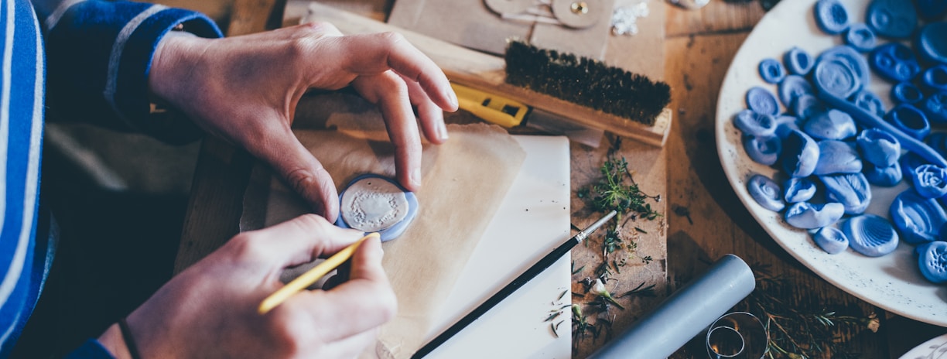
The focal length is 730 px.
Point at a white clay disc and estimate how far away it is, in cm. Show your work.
Location: (373, 205)
Edges: (339, 206), (407, 203)
Apparent size = √((407 − 339)² + (206 − 203)²) = 68 px
Physical size ≈ 3.9 cm
Distance from the camera = focal length × physical size ÷ apparent size = 730 × 3.9 ÷ 68 = 41.9 cm
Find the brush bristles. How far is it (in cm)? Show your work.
Location: (586, 83)
Edges: (507, 59), (666, 105)
Apparent size = √((666 − 507)² + (105 − 59)²) = 166 px
Physical size ≈ 10.2 cm
Distance from the camera = focal length × physical size ÷ apparent size = 730 × 10.2 ÷ 166 = 44.9 cm
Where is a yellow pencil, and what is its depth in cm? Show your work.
Location: (311, 275)
Edges: (258, 311), (377, 233)
Apparent size = √((377 − 258)² + (311 − 233)²) = 142 px
Physical size ≈ 6.3 cm
Distance from the camera = focal length × physical size ÷ apparent size = 730 × 6.3 ÷ 142 = 32.4 cm
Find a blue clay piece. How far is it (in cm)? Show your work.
Location: (395, 227)
Edges: (339, 193), (413, 219)
Apparent size = √((413 − 339)² + (219 − 193)²) = 78 px
Physical size ≈ 4.5 cm
Distance from the camera = focal length × physical size ÷ apparent size = 730 × 4.5 ÷ 78 = 42.1 cm
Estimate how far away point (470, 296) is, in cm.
40.8
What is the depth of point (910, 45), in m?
0.488
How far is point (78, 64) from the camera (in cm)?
41.3
